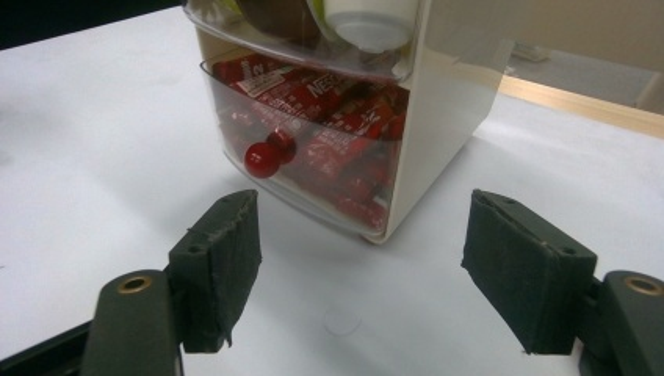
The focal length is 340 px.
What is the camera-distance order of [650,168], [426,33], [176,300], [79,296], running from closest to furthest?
[176,300] < [426,33] < [79,296] < [650,168]

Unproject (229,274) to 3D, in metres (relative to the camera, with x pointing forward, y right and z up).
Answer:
(0.075, -0.023, -0.019)

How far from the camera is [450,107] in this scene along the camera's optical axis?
16.4 cm

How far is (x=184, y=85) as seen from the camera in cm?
33.7

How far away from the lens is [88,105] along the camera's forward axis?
30.9 centimetres

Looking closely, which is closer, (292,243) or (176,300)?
(176,300)

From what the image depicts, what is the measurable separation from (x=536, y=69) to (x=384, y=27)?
214.5 cm

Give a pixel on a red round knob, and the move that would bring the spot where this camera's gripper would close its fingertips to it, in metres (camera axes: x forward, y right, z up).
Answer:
(262, 159), offset (0.046, -0.041, 0.020)

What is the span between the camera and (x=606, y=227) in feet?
0.678

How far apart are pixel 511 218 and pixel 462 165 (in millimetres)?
177

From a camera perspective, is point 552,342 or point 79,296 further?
point 79,296

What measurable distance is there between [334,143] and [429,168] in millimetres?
61

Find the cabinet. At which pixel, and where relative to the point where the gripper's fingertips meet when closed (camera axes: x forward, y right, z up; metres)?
(437, 118), offset (0.043, 0.040, 0.038)

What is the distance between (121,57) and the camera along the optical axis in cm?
38.8

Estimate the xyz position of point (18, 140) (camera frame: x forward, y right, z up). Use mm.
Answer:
(269, -250, 38)

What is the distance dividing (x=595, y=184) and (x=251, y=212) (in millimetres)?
252

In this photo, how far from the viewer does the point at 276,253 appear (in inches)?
7.53

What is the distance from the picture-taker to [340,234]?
20.1 centimetres

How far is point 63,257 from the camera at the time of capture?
187mm
